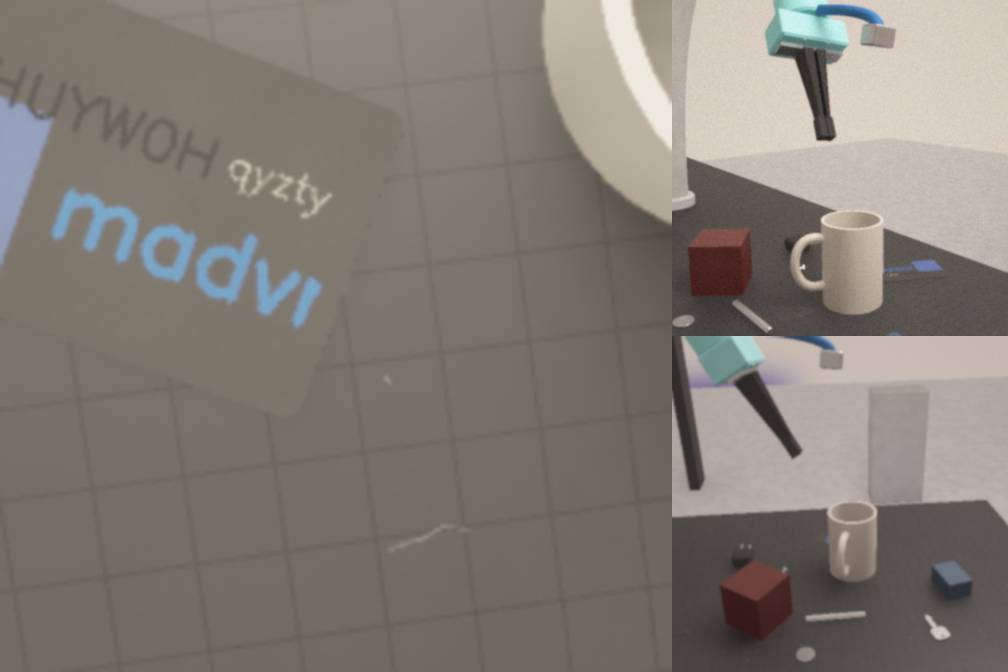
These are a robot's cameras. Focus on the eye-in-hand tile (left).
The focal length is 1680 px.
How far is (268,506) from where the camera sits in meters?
0.287

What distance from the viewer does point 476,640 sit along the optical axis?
11.28 inches

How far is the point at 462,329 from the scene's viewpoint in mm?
282

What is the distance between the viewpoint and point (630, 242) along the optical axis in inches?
11.00

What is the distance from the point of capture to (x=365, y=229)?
0.922 ft
